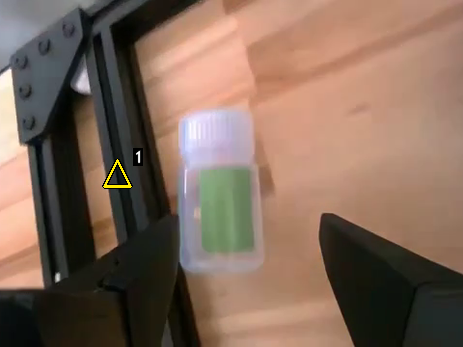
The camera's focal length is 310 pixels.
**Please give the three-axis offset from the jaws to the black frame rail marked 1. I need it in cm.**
6.0 cm left, then 0.4 cm up, then 4.7 cm forward

